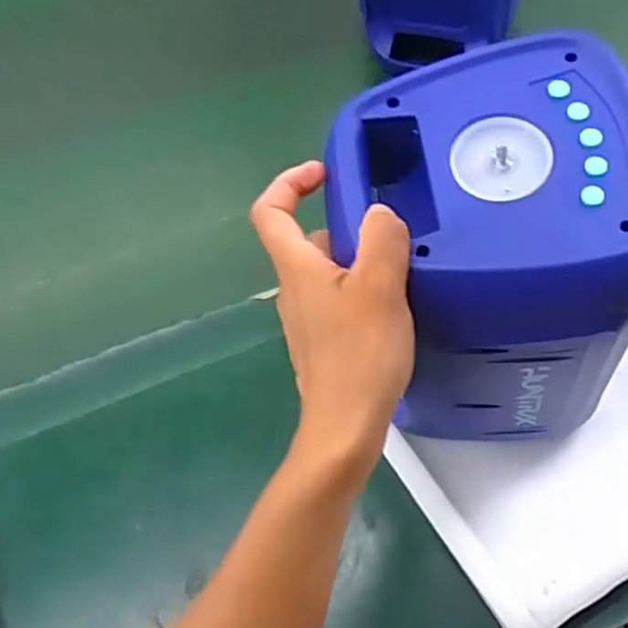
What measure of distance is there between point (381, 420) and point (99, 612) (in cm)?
33.9

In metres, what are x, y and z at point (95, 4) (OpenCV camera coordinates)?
(-0.283, -0.420, 1.074)

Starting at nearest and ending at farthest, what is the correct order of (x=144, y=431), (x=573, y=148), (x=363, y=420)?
(x=363, y=420)
(x=573, y=148)
(x=144, y=431)

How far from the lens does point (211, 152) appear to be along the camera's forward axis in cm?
120.2

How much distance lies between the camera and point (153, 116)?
46.06 inches

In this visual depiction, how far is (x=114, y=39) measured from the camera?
1103 mm

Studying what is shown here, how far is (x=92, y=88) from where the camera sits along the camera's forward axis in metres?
1.122

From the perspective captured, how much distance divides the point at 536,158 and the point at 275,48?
88.0 centimetres

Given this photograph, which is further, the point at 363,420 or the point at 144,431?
the point at 144,431

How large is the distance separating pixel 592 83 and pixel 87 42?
3.014 feet

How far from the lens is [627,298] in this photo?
0.302m

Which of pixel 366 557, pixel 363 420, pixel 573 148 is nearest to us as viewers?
pixel 363 420

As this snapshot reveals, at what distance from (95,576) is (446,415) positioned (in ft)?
0.979

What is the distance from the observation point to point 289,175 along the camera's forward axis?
34.8 cm

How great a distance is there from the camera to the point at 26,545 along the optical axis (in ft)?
1.670

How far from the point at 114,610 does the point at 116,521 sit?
68 millimetres

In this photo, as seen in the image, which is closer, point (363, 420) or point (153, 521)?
point (363, 420)

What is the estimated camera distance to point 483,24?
2.228ft

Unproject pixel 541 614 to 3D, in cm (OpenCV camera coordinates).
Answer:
(16.1, 21.5, 40.1)

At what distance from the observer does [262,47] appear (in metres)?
1.130

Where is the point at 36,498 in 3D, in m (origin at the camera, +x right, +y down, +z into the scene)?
(-0.202, 0.145, 0.521)

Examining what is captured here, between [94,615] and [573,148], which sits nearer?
[573,148]

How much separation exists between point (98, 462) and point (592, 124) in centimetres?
43.7
